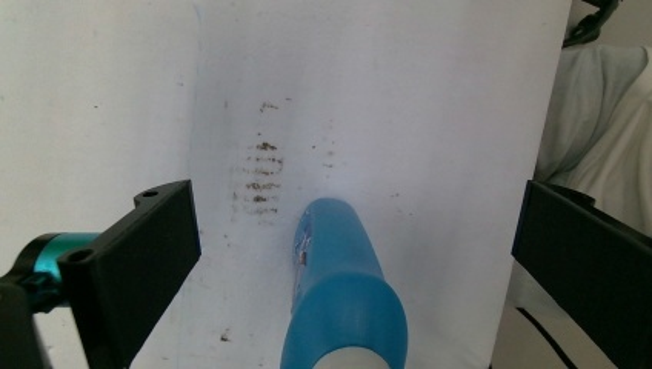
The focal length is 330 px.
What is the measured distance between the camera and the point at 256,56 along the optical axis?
10.71 inches

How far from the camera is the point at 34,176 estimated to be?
10.82 inches

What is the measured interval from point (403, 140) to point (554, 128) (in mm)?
248

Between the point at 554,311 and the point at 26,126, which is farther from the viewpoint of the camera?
the point at 554,311

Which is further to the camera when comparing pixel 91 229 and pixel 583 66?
pixel 583 66

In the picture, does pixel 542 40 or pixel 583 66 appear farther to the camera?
pixel 583 66

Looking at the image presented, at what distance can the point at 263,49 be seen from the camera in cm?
27.2

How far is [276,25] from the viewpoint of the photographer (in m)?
0.270

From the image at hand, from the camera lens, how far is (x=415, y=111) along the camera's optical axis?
0.286m

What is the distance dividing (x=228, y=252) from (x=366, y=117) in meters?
0.169

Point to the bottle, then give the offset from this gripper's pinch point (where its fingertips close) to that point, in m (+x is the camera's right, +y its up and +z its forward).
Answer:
[339, 292], offset (-0.004, -0.036, 0.021)

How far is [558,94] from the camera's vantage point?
40.0 cm

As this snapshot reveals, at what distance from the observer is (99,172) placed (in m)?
0.277

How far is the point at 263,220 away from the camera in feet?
0.957

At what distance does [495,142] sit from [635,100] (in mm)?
207

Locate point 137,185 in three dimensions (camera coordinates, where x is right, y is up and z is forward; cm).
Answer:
(-15.9, 0.0, 28.1)

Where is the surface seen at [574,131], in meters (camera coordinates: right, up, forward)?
(0.304, 0.065, 0.405)

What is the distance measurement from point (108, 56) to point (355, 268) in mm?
264
